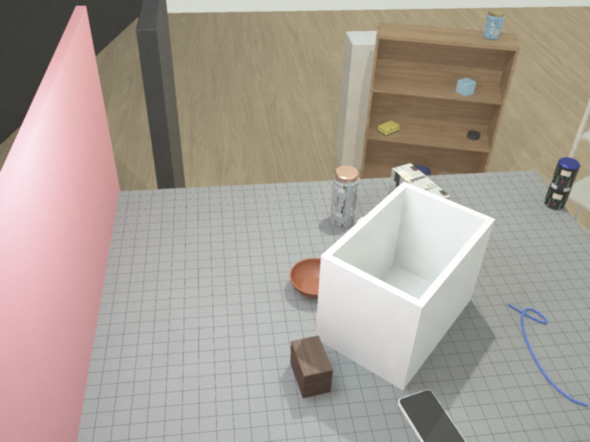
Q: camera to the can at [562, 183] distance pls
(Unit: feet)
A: 5.0
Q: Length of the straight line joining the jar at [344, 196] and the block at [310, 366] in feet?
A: 1.6
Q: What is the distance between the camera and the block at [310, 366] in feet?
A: 3.5
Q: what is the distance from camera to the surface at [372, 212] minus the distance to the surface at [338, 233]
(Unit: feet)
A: -1.0
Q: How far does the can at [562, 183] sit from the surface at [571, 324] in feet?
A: 1.4
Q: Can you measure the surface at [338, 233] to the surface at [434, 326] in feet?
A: 1.4
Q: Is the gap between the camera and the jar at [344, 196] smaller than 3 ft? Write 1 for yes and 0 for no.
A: 0
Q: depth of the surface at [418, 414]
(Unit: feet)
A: 3.5
